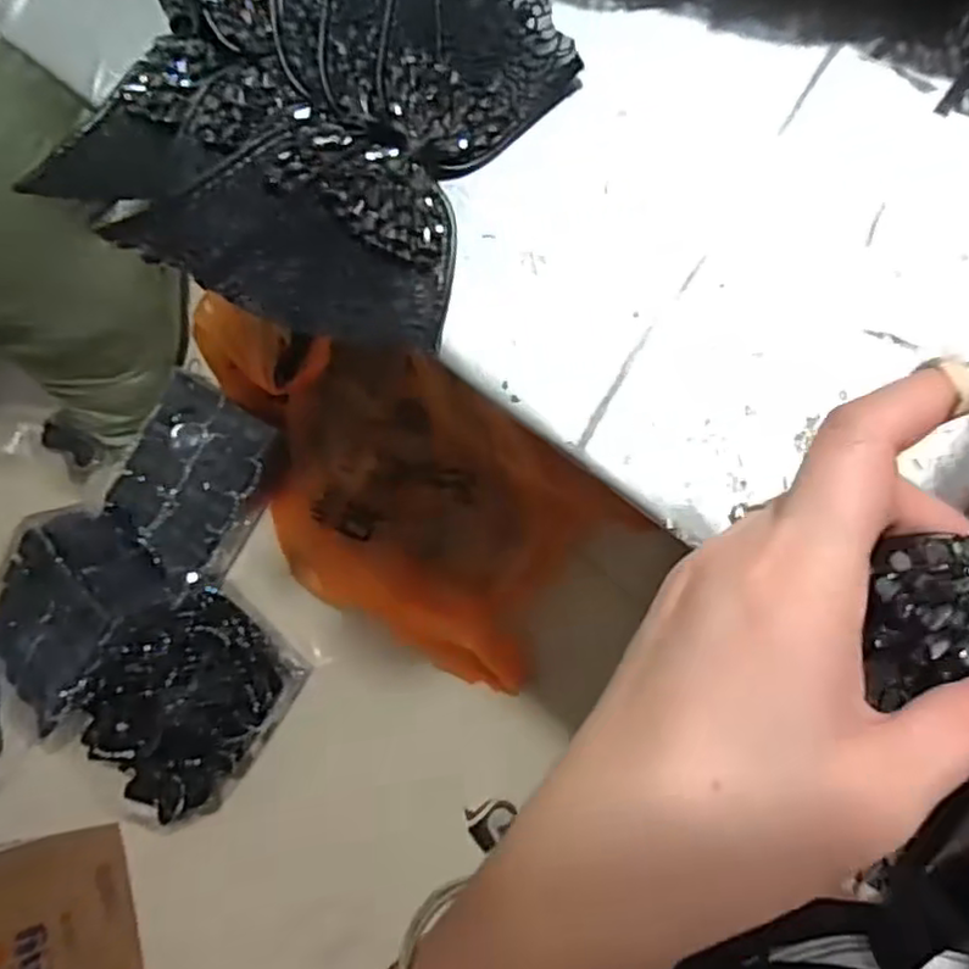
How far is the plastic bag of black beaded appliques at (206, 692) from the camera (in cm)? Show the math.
Edge pixels: (268, 626), (127, 803)
Real span ≈ 29.7 cm
Span in the image = √((268 − 127)² + (803 − 626)²) = 226 px
Focal length ≈ 770 px
Distance = focal length × real span / span in the image = 770 × 29.7 / 226 = 101.2 cm
